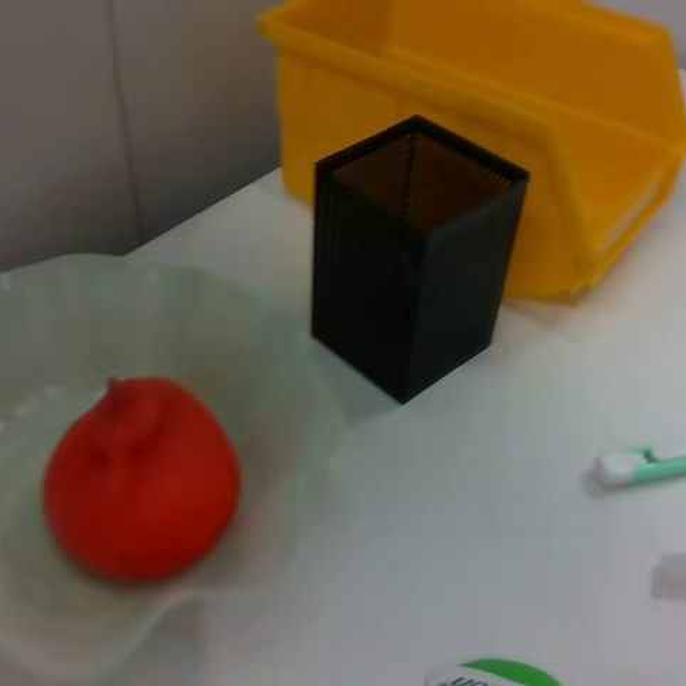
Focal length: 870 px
How wide is the pen holder from the gripper's point of view? Answer in a sentence.
Answer:
In reality, the pen holder is 9.7 centimetres wide.
How far into the scene is the trash can, counting from the camera? Answer in a sentence.
Answer:
Relative to the camera, the trash can sits at a depth of 42.0 centimetres.
